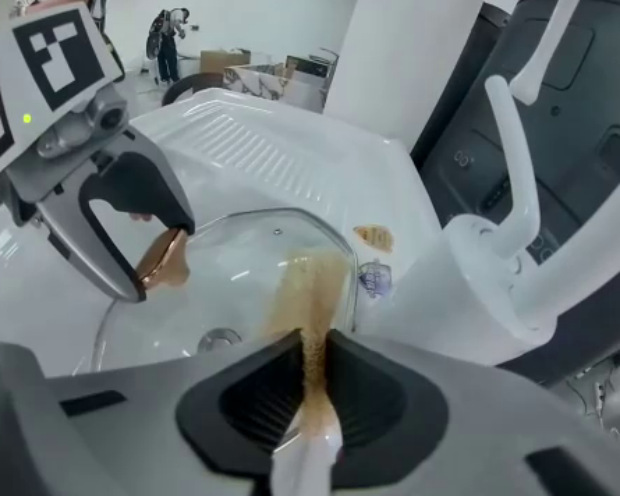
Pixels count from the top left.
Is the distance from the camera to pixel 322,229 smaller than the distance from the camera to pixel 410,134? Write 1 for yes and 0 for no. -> 1
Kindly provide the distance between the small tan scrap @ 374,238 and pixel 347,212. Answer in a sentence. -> The real-world distance between the small tan scrap @ 374,238 and pixel 347,212 is approximately 1.9 in.
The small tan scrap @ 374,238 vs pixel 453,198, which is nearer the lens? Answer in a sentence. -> Of the small tan scrap @ 374,238 and pixel 453,198, the camera is closer to the small tan scrap @ 374,238.
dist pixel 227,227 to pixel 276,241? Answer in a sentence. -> Pixel 276,241 lies at a distance from pixel 227,227 of about 3.2 in.
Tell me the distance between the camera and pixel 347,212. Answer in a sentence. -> The camera's distance to pixel 347,212 comes out to 9.7 in.
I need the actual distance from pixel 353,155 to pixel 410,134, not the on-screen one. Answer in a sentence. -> distance from pixel 353,155 to pixel 410,134 is roughly 7.5 in
